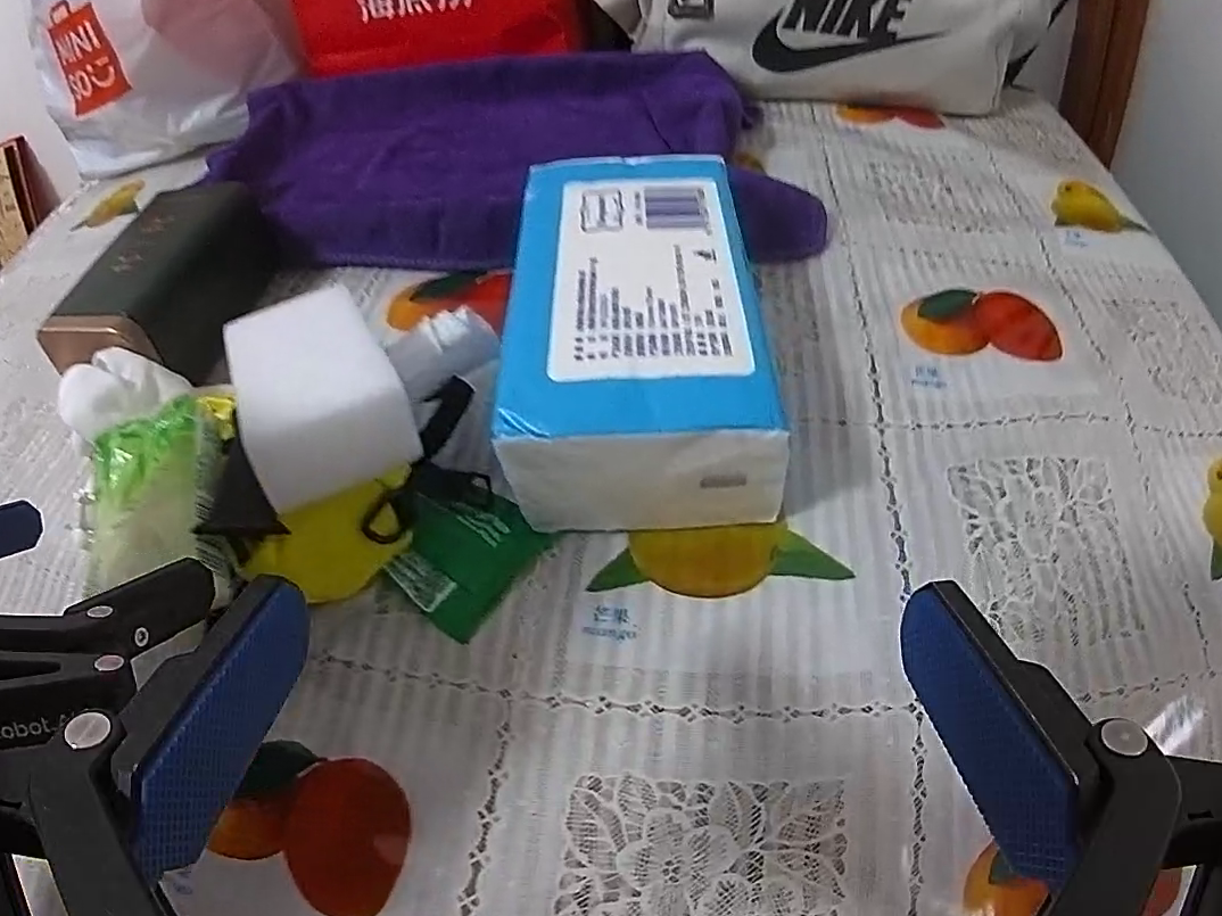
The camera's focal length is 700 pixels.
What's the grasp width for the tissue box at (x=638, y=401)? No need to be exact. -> approx. 84 mm
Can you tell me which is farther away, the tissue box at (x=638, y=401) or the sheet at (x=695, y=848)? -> the tissue box
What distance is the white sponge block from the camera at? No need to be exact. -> approx. 190 mm
